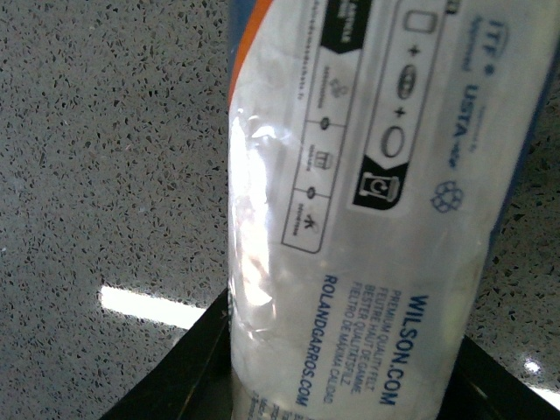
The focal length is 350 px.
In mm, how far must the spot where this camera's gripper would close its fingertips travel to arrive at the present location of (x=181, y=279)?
76

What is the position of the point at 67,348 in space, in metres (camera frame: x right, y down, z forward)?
(-0.115, 0.073, 0.186)

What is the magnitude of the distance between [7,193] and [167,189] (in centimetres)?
10.3

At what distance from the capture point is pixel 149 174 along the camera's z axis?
0.152 m

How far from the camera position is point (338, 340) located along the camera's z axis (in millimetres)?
61

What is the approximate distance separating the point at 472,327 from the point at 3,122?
9.21 inches

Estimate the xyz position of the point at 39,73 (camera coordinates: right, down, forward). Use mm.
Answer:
(-115, -67, 164)

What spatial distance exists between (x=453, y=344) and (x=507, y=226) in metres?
0.069

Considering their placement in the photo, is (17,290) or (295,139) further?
(17,290)

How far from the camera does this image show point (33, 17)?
16.1 cm

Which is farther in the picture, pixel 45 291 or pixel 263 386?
pixel 45 291

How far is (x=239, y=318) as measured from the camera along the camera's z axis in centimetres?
7.0

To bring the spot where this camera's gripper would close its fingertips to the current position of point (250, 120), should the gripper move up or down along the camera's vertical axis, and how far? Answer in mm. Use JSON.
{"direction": "up", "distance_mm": 39}

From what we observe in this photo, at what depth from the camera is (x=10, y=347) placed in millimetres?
203

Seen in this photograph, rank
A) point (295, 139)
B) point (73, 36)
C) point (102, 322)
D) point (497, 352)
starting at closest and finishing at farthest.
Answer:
point (295, 139) → point (497, 352) → point (73, 36) → point (102, 322)

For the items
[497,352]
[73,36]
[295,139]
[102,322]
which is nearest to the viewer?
[295,139]

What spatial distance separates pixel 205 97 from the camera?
5.43 inches

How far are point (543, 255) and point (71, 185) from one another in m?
0.197

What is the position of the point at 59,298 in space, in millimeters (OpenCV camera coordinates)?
(-117, 45, 183)

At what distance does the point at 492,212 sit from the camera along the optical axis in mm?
51

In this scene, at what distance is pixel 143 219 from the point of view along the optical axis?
0.157 metres

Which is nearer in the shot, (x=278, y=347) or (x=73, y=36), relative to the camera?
(x=278, y=347)

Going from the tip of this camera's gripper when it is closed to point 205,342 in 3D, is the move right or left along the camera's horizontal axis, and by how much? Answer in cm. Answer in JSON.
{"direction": "left", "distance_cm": 2.3}

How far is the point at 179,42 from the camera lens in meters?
0.138

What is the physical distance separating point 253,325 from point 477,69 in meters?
0.055

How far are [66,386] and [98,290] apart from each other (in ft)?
0.217

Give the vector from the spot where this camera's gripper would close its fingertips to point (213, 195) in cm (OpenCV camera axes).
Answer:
(-3.6, -3.0, 4.3)
